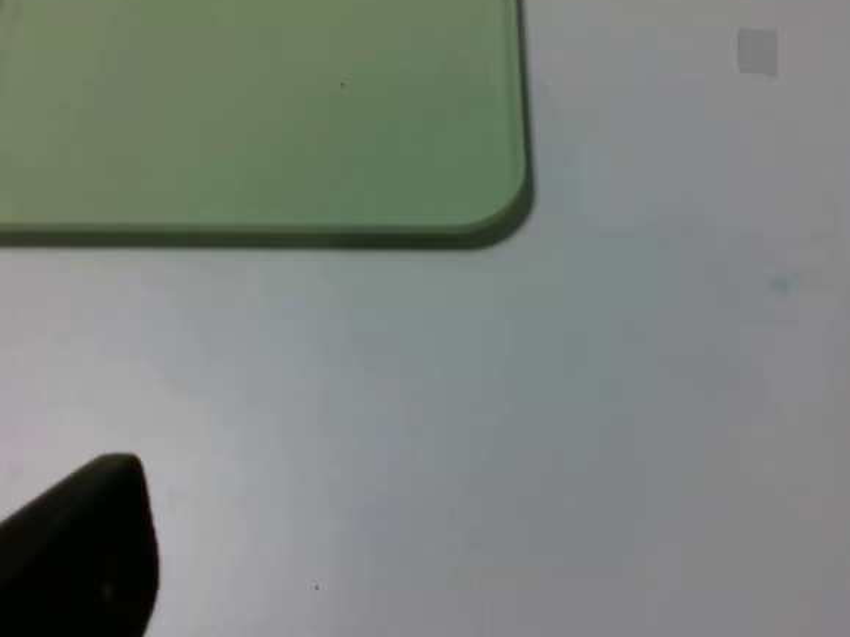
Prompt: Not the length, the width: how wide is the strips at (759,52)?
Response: 0.020 m

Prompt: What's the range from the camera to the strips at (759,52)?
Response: 0.468 m

